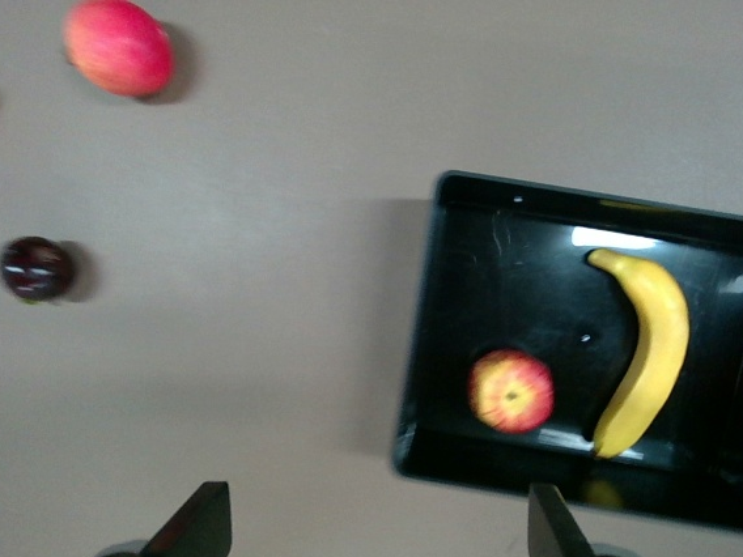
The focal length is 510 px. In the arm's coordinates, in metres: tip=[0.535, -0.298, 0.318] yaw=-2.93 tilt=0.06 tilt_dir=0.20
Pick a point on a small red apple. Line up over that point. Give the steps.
Small red apple: pixel (512, 390)
Going straight down, the gripper lands at: (419, 356)
Error right in the picture ≈ 0.079 m
Error up in the picture ≈ -0.021 m
Picture right, in the arm's axes = (cos(yaw), sin(yaw)) = (cos(-2.93), sin(-2.93)) = (-0.978, -0.210)
Picture up, in the arm's axes = (-sin(yaw), cos(yaw)) = (0.210, -0.978)
Move = error right * picture right + error up * picture up = 0.079 * (-0.978, -0.210) + (-0.021) * (0.210, -0.978) = (-0.082, 0.004) m
Target = tip + move = (0.535, -0.298) + (-0.082, 0.004) = (0.453, -0.294) m
Length of the move = sqrt((-0.082)^2 + 0.004^2) = 0.082 m
Lined up to begin with (within 0.02 m)? 0.082 >= 0.02, so no
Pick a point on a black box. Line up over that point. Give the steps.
Black box: pixel (445, 326)
Going straight down, the gripper lands at: (419, 356)
Error right in the picture ≈ 0.025 m
Error up in the picture ≈ 0.026 m
Picture right, in the arm's axes = (cos(yaw), sin(yaw)) = (cos(-2.93), sin(-2.93)) = (-0.978, -0.210)
Picture up, in the arm's axes = (-sin(yaw), cos(yaw)) = (0.210, -0.978)
Move = error right * picture right + error up * picture up = 0.025 * (-0.978, -0.210) + 0.026 * (0.210, -0.978) = (-0.019, -0.031) m
Target = tip + move = (0.535, -0.298) + (-0.019, -0.031) = (0.516, -0.329) m
Length of the move = sqrt((-0.019)^2 + (-0.031)^2) = 0.036 m
Lined up to begin with (within 0.02 m)? 0.036 >= 0.02, so no
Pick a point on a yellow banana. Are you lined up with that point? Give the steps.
Yellow banana: pixel (648, 353)
Going straight down, the gripper lands at: (419, 356)
Error right in the picture ≈ 0.201 m
Error up in the picture ≈ 0.004 m
Picture right, in the arm's axes = (cos(yaw), sin(yaw)) = (cos(-2.93), sin(-2.93)) = (-0.978, -0.210)
Picture up, in the arm's axes = (-sin(yaw), cos(yaw)) = (0.210, -0.978)
Move = error right * picture right + error up * picture up = 0.201 * (-0.978, -0.210) + 0.004 * (0.210, -0.978) = (-0.196, -0.046) m
Target = tip + move = (0.535, -0.298) + (-0.196, -0.046) = (0.339, -0.344) m
Length of the move = sqrt((-0.196)^2 + (-0.046)^2) = 0.201 m
Lined up (within 0.02 m)? 0.201 >= 0.02, so no
